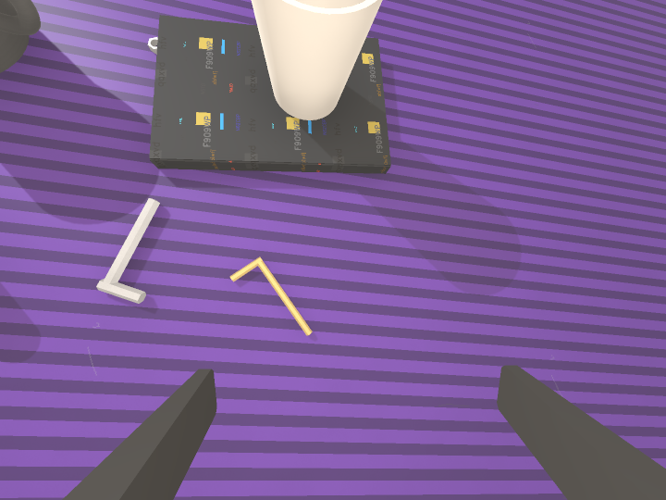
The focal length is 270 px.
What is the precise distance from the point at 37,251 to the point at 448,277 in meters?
0.283

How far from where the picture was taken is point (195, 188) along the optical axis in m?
0.197

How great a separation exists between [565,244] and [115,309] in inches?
13.81

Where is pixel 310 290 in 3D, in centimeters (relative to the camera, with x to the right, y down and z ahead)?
(-1.6, 2.9, 19.6)

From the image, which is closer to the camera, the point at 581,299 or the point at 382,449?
the point at 382,449

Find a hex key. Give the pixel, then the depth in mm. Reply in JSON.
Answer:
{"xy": [277, 289], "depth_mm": 189}

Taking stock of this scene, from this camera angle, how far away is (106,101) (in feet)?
0.651

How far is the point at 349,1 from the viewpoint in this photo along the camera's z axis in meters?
0.166

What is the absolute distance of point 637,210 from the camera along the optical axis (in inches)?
10.19

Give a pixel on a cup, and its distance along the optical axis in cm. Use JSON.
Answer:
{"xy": [312, 49], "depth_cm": 14.0}

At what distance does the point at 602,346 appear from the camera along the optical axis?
0.740 ft

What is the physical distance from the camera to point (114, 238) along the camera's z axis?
7.18 inches

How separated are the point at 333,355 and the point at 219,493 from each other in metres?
0.104

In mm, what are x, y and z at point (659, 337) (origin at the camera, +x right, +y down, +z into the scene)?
(282, 75, 236)

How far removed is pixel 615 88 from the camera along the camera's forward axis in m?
0.285

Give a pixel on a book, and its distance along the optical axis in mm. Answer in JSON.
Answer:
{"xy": [244, 114], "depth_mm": 200}

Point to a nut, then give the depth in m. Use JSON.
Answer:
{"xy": [153, 43], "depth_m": 0.210}

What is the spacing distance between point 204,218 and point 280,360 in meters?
0.113

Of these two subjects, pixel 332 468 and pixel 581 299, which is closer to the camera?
pixel 332 468

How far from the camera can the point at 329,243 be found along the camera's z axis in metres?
0.205

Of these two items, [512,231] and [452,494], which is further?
[512,231]
